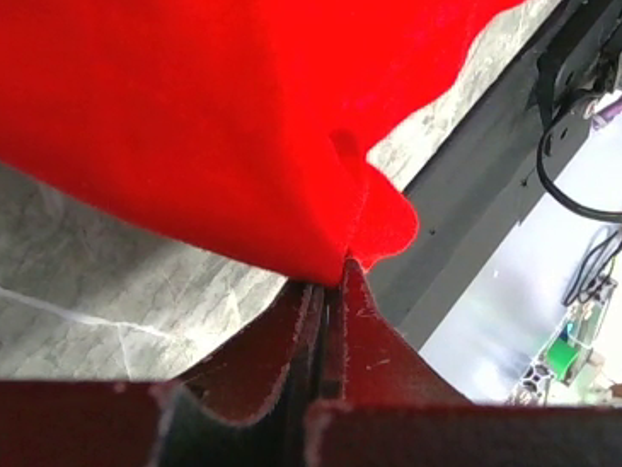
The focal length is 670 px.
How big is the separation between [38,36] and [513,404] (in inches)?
3.45

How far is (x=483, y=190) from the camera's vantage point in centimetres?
27.1

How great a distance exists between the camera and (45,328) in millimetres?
133

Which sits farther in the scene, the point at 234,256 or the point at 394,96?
the point at 394,96

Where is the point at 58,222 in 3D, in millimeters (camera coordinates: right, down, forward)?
(-44, -2, 121)

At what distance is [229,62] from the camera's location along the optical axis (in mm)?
120

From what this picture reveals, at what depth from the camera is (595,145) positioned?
397 mm

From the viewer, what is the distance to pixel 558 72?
0.24 m

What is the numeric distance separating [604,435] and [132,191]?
0.10 meters

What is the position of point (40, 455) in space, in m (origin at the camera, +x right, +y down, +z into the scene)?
(-0.013, 0.011, 0.033)

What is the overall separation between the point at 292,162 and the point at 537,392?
2.060ft

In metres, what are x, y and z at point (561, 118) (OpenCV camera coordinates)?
(0.105, -0.048, 0.270)

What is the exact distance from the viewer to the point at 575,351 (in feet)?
2.59

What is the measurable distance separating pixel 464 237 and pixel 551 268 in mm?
236

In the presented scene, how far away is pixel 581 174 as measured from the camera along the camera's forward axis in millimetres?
410

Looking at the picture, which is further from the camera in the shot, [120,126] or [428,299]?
[428,299]

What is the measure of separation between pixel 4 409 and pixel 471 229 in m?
0.26

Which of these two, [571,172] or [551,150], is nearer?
[551,150]

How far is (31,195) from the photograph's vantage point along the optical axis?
11.4cm

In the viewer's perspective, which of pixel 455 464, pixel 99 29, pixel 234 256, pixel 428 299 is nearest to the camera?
pixel 455 464

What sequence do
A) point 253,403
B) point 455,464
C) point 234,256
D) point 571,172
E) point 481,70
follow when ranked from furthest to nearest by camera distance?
point 571,172 > point 481,70 > point 234,256 > point 253,403 > point 455,464

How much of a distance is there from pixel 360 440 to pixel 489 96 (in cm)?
21.7

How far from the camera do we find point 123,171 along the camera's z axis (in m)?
0.12
